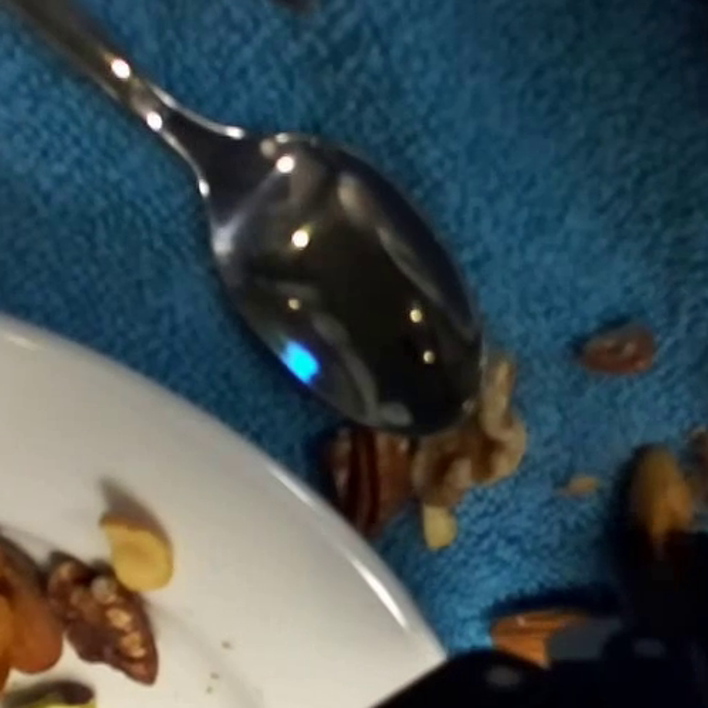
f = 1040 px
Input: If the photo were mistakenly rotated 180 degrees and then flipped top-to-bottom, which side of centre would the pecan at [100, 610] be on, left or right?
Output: right
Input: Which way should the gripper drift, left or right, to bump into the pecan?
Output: left
